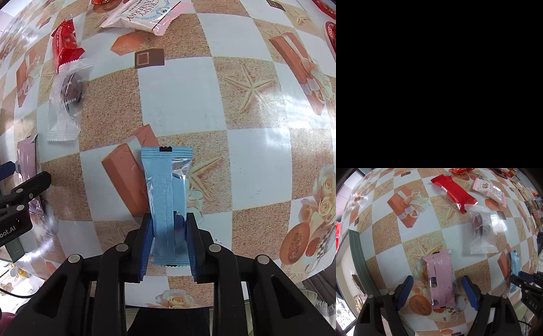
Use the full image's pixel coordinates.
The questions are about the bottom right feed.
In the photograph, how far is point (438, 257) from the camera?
109mm

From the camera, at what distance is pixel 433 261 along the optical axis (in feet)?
0.355

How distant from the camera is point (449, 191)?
0.095m

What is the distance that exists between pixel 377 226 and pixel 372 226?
0.017 metres

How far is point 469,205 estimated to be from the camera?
9.6 centimetres

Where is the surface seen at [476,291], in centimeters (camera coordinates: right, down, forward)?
(4.2, 3.8, 7.2)

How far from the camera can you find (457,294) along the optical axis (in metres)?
0.117

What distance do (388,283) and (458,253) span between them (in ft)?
0.424

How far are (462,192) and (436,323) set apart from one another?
24.4cm

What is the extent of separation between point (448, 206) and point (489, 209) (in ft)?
0.276

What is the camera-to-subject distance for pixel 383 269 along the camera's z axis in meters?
0.114

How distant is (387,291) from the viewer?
0.116 metres

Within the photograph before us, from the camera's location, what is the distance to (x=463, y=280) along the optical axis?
10.8 cm

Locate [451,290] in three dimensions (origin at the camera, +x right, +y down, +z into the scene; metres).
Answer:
(0.019, 0.049, 0.105)
